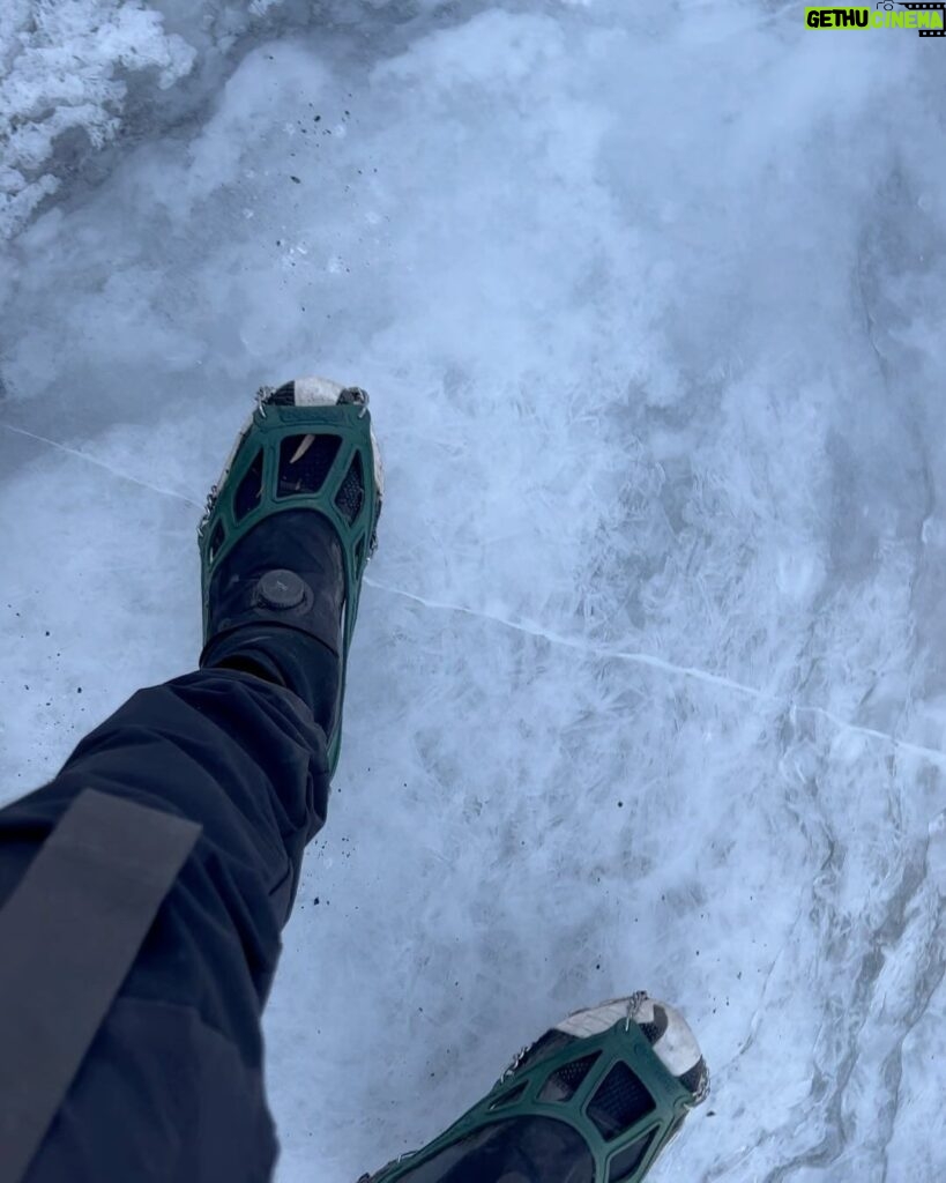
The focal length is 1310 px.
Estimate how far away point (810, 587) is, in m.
0.930
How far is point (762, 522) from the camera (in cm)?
92.5
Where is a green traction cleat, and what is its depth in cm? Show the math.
Pixel: (297, 477)
Opposite edges: (311, 378), (333, 772)
Size in pixels = sqrt((333 - 311)**2 + (772 - 378)**2) = 395 px
True size ~ 26.0 cm
Distance = focal length * true size / size in pixels = 1310 * 26.0 / 395 = 86.2 cm
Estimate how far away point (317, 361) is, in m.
0.884
